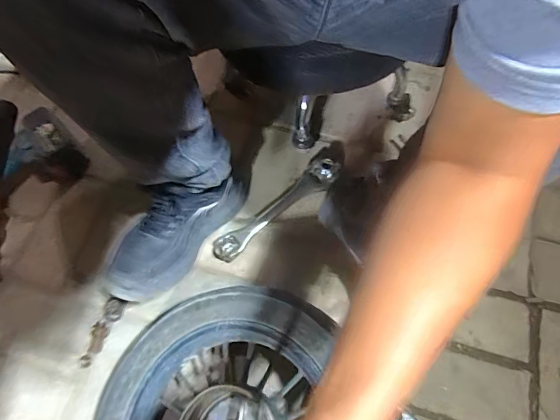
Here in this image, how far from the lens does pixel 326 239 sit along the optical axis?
0.625m

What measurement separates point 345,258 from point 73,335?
428mm

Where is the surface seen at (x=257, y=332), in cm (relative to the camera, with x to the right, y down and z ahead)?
(-2.7, 15.0, 46.9)

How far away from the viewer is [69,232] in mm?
630

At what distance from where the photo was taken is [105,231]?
64.9 centimetres

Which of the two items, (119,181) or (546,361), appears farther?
(119,181)

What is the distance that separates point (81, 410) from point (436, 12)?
635 mm

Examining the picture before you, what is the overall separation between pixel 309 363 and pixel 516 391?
31.5 cm

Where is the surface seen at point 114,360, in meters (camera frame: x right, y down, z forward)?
(-0.240, 0.219, 0.552)

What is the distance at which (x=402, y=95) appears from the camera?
2.159 feet

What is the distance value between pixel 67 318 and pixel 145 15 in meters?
0.498

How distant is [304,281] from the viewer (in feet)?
1.972

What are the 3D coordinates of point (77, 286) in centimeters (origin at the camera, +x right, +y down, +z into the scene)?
(-32.5, 12.3, 60.8)

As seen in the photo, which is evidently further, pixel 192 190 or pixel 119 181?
pixel 119 181

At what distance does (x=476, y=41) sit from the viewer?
0.705 feet

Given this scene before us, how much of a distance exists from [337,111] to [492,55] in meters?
0.523

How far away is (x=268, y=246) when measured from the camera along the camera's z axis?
0.623 meters

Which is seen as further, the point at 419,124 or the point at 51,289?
the point at 419,124

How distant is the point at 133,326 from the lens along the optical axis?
0.573 metres

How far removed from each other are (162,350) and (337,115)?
498 millimetres

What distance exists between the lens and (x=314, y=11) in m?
0.416

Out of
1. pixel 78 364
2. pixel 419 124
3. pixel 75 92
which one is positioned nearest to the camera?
pixel 75 92

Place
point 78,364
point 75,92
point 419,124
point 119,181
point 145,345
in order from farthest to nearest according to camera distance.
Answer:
1. point 419,124
2. point 119,181
3. point 78,364
4. point 145,345
5. point 75,92
